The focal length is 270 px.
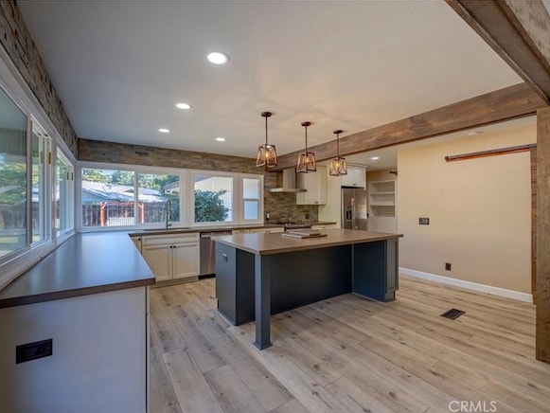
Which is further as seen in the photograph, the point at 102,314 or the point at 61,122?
the point at 61,122

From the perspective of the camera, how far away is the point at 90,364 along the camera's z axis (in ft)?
4.18

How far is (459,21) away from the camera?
58.1 inches

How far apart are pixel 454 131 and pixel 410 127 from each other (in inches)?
18.5

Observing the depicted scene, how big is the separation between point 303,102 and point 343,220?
3951 millimetres

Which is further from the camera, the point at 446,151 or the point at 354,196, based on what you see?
the point at 354,196

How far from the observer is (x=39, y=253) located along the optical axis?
1.97 metres

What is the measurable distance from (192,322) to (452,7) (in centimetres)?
315

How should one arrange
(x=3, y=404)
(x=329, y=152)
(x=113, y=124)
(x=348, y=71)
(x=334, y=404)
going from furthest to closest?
(x=329, y=152)
(x=113, y=124)
(x=348, y=71)
(x=334, y=404)
(x=3, y=404)

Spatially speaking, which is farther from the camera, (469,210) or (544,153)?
(469,210)

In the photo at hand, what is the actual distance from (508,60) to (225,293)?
2960mm

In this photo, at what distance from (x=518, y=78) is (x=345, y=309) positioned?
2754 millimetres

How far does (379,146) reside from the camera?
3400 millimetres

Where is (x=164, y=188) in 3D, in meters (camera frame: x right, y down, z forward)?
(-1.96, -0.33, 4.77)

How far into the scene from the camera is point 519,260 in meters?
3.45

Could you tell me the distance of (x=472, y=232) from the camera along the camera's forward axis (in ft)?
12.7

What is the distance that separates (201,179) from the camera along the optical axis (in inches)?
202

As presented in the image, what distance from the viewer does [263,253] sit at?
7.55 feet

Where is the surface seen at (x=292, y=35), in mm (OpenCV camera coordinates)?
(104, -1033, 1613)

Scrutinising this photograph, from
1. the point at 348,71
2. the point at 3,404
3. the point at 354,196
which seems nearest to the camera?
the point at 3,404

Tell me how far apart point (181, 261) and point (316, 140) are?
9.53 ft

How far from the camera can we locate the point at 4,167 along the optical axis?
144 centimetres

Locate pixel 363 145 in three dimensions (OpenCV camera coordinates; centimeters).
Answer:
(120, -82, 358)
